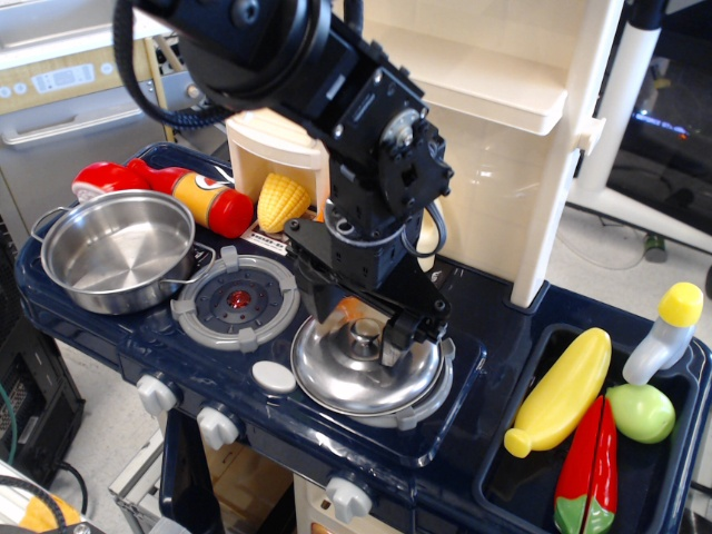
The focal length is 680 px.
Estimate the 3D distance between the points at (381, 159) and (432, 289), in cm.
10.6
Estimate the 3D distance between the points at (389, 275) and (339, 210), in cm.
5.3
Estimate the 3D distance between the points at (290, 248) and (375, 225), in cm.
9.3
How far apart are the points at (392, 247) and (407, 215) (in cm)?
3.4
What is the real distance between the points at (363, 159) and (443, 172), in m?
0.036
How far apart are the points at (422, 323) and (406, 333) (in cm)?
1.1
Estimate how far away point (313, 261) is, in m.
0.373
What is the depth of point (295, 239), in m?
0.364
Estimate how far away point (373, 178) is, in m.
0.284
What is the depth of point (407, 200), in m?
0.292
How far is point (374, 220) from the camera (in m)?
0.300
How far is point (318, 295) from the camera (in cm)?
38.7
